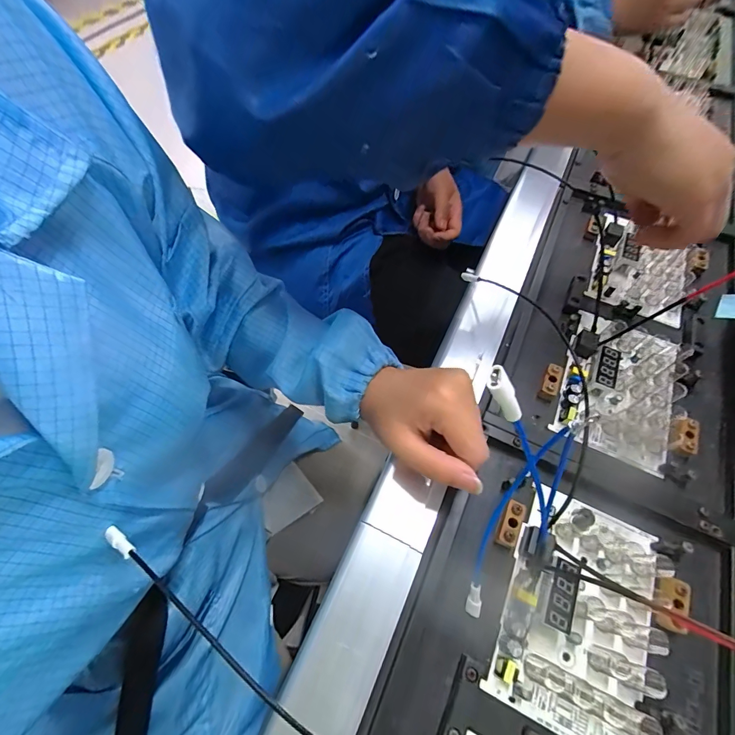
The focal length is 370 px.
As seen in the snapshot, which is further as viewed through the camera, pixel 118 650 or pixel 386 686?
pixel 118 650

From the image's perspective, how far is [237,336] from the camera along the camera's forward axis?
32.7 centimetres

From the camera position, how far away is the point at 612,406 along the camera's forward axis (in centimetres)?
31.8

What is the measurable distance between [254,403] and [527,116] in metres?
0.411

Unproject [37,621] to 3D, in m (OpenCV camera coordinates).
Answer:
(-0.160, 0.123, 0.181)

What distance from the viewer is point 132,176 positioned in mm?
214

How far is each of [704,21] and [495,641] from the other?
1.158 m

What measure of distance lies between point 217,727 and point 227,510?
0.209 metres

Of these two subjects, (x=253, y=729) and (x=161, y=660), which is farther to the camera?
(x=253, y=729)

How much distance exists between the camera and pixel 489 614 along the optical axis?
24.5 cm

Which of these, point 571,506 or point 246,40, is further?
point 571,506

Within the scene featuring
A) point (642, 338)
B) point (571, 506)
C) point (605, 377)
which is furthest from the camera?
point (642, 338)

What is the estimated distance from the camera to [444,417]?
0.232 meters

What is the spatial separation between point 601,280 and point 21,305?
1.465ft

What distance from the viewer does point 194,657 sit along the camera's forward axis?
1.168ft

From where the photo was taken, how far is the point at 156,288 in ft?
0.748

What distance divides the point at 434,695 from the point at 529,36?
14.08 inches

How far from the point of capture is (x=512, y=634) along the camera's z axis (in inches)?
9.04

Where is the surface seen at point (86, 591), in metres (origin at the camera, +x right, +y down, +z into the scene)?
(-0.155, 0.123, 0.205)

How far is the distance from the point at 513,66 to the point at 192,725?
57.6 centimetres

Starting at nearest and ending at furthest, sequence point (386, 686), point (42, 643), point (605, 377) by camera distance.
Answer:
point (42, 643), point (386, 686), point (605, 377)

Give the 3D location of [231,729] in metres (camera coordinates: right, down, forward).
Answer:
(-0.133, 0.355, 0.366)

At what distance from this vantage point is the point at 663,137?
0.756ft
